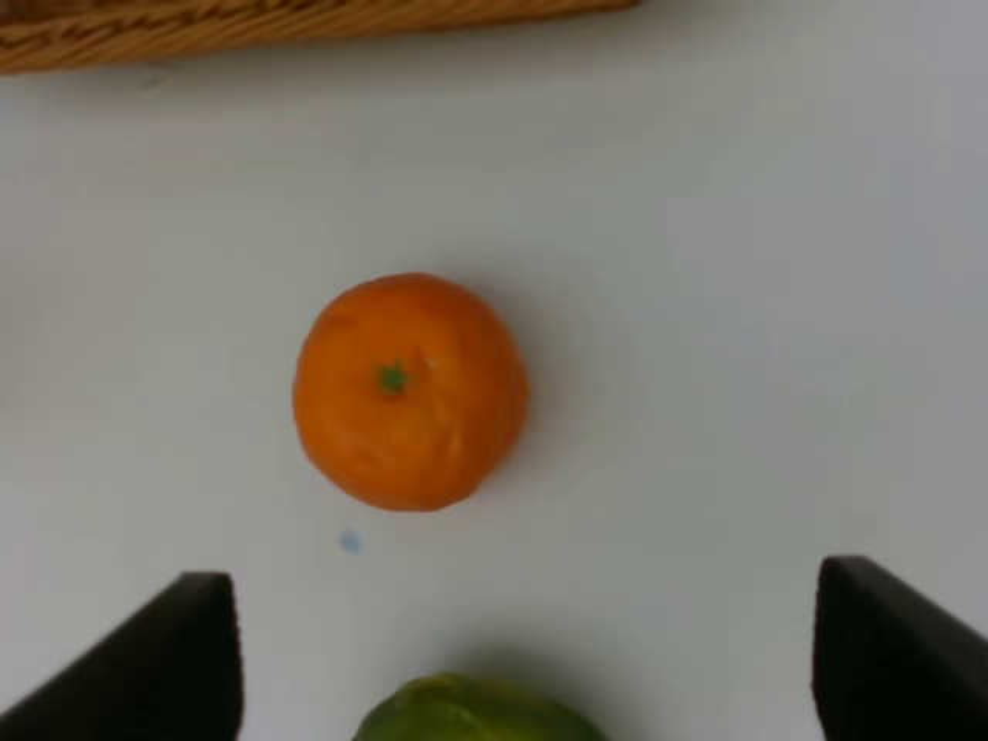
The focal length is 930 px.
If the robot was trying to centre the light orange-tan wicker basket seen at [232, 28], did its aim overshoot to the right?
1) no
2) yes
2
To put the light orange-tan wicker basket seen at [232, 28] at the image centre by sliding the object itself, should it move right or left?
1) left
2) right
2
